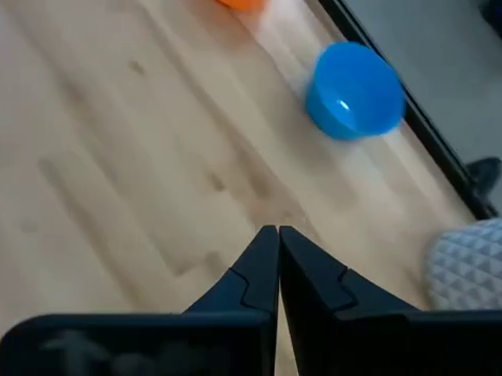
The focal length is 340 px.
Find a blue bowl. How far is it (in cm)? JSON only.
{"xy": [355, 91], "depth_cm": 43.2}
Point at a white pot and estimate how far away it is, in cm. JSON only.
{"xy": [491, 274], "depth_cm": 32.5}
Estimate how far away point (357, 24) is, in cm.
46.0
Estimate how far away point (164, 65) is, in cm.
36.1
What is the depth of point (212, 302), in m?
0.061
